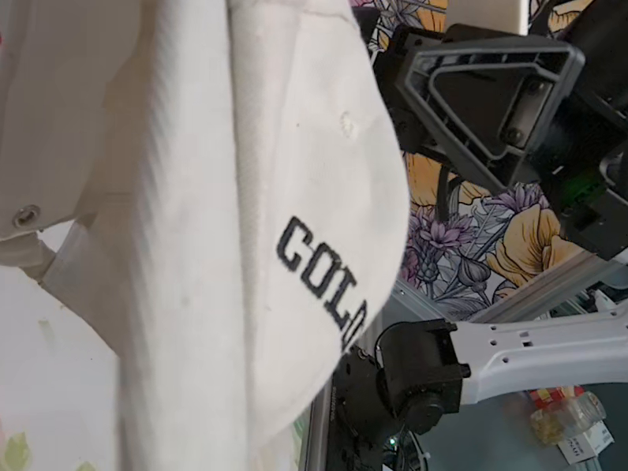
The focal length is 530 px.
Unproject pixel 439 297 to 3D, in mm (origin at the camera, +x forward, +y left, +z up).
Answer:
(919, -200, -95)

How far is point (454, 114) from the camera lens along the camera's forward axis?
24.7 centimetres

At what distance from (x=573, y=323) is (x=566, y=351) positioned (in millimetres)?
33

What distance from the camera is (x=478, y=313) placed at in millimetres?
930

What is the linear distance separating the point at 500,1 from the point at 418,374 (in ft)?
1.130

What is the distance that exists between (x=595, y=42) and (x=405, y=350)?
31.5 cm

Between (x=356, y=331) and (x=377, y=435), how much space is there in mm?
485

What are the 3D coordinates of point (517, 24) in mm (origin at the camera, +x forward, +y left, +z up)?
(293, -102, 102)

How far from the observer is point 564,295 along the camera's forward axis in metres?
0.836

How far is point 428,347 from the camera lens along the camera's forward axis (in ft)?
1.808

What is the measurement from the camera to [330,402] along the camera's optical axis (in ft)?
1.984

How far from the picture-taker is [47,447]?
37.8 cm

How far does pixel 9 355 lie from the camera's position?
1.300 feet

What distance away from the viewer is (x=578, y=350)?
541 mm

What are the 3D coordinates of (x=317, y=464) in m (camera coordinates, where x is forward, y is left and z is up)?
(0.550, 0.001, -0.219)

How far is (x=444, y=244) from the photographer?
0.861 meters
